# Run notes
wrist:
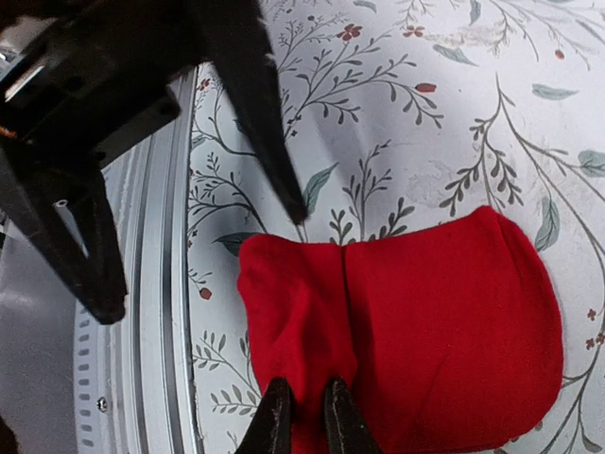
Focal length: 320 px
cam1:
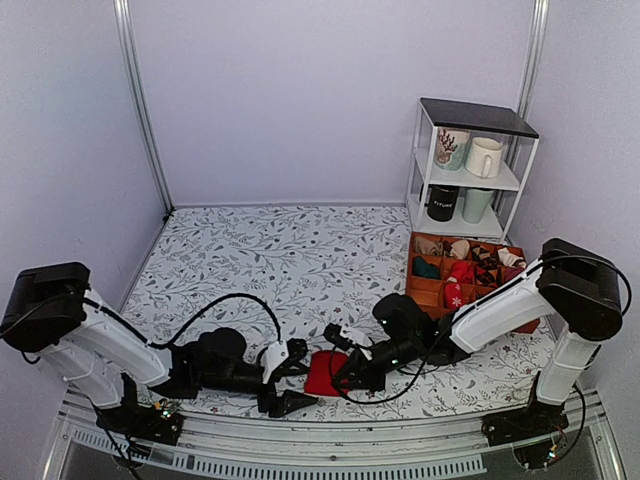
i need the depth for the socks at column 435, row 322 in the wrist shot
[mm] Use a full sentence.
The range from the camera to the socks at column 435, row 322 in the wrist shot is 101 mm.
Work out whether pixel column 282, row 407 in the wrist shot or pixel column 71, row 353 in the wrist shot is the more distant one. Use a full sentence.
Between pixel column 282, row 407 in the wrist shot and pixel column 71, row 353 in the wrist shot, the more distant from the lens is pixel column 71, row 353 in the wrist shot.
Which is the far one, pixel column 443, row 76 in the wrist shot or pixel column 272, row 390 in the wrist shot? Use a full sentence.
Of pixel column 443, row 76 in the wrist shot and pixel column 272, row 390 in the wrist shot, the camera is farther from pixel column 443, row 76 in the wrist shot.
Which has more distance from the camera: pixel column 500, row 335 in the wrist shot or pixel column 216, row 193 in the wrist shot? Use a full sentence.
Of pixel column 216, row 193 in the wrist shot and pixel column 500, row 335 in the wrist shot, the one sitting further away is pixel column 216, row 193 in the wrist shot.
